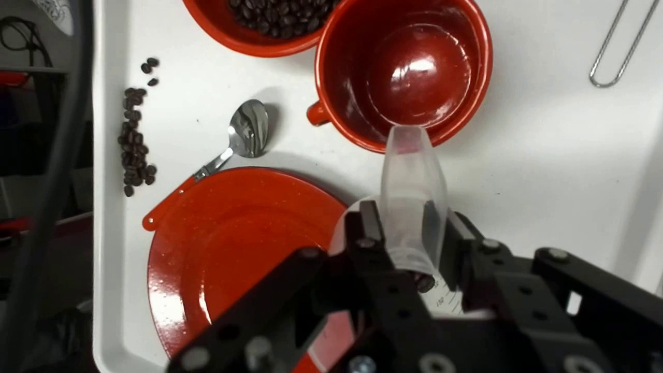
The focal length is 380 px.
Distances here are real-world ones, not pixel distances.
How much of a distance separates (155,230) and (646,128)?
1.347 ft

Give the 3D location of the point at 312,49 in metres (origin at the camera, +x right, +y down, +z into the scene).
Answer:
(-0.014, -0.106, 0.294)

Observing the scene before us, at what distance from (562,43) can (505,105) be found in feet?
0.158

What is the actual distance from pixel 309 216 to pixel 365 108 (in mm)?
99

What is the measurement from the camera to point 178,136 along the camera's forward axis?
1.170 ft

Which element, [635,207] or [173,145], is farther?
[173,145]

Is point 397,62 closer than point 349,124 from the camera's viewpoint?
No

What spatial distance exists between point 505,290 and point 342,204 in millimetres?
192

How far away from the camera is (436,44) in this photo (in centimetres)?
24.6

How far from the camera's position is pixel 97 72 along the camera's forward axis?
348mm

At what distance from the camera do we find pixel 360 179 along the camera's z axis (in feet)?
0.980

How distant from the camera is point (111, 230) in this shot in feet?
1.280

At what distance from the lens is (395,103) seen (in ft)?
0.856

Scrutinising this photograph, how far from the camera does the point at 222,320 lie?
0.308ft

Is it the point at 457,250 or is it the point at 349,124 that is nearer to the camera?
the point at 457,250

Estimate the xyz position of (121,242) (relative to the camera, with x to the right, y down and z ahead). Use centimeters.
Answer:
(-22.1, 5.9, 40.2)

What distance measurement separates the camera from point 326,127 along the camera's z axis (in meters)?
0.302
